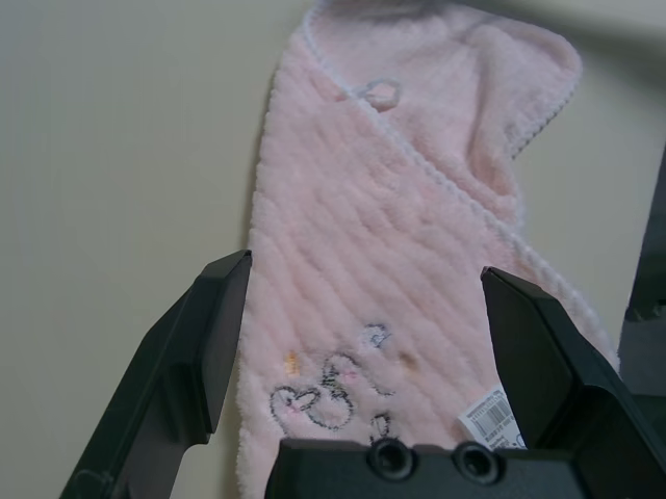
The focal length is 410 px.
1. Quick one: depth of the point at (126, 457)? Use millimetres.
61 mm.
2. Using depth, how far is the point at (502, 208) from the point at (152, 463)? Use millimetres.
215 mm.
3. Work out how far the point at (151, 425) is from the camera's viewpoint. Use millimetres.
70 mm.
